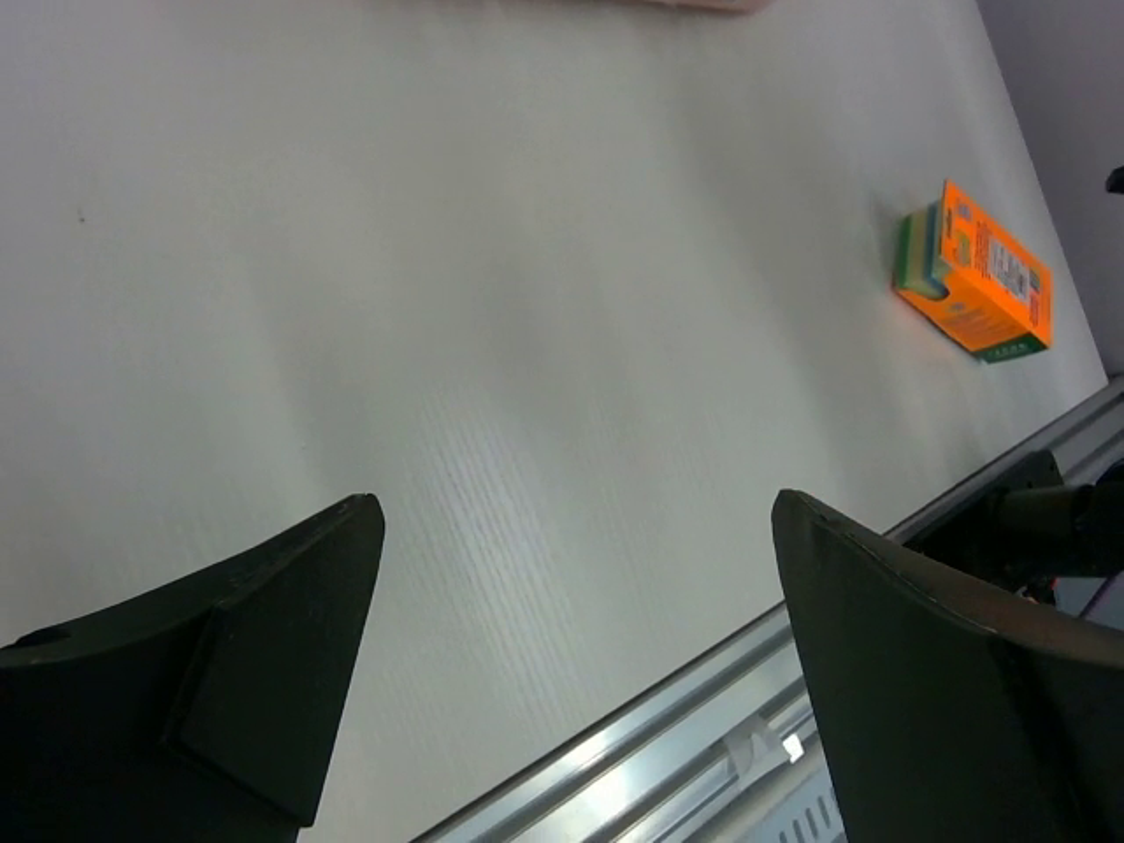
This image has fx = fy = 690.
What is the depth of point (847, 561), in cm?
10.8
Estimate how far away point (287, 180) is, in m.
0.293
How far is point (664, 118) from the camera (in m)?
0.409
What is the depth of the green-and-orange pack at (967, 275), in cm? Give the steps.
True size: about 13.8 cm
Endpoints: (904, 218), (1046, 347)
Size in the image = sqrt((1046 - 904)^2 + (347 - 218)^2) = 192 px
Depth = focal length * true size / size in the image = 690 * 13.8 / 192 = 49.6 cm
